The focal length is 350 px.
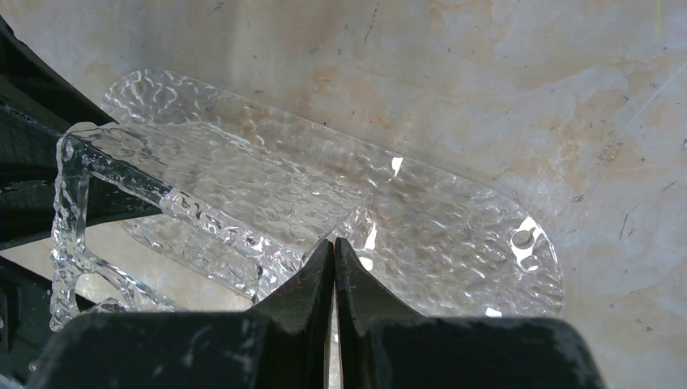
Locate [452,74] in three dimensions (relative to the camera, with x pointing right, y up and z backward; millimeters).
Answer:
(50, 56, -161)

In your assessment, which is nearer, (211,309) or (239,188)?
(239,188)

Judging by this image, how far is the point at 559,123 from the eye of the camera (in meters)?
0.15

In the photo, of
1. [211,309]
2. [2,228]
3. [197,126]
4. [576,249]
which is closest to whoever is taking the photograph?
[2,228]

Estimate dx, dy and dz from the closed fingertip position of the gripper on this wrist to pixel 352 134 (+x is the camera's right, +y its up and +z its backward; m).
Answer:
(0.009, 0.053, -0.032)

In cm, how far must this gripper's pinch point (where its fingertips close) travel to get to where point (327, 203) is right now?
2.6

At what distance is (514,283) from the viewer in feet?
0.56

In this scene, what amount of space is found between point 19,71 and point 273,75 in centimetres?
10.6

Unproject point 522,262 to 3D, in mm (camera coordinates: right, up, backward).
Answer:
(86, -31, -168)

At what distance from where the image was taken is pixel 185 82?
20.3cm

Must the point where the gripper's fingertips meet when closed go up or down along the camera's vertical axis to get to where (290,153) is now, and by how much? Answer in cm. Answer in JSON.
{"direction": "up", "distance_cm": 4.4}

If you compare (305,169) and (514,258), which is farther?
(305,169)

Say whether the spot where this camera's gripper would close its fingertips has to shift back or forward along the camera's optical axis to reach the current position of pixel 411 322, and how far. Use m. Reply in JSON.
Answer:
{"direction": "back", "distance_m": 0.116}

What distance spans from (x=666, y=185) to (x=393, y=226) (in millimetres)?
118

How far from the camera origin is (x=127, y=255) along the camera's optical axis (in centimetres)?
25.1

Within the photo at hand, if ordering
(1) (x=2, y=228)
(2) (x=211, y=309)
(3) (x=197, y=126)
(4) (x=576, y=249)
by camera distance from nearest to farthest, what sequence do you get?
1. (1) (x=2, y=228)
2. (4) (x=576, y=249)
3. (3) (x=197, y=126)
4. (2) (x=211, y=309)

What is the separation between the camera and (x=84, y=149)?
0.13 meters

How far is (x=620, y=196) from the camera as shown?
151 mm

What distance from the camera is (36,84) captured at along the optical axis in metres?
0.15

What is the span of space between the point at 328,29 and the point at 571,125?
0.12 meters

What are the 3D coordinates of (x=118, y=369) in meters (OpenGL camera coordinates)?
(-0.020, -0.015, -0.030)

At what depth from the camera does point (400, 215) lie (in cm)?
18.1

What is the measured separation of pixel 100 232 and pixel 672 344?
34.3 cm

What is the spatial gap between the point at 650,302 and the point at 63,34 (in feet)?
1.19

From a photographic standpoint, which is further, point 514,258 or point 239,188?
point 514,258

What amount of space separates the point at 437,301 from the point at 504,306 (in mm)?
33

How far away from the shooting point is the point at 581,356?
3.1 cm
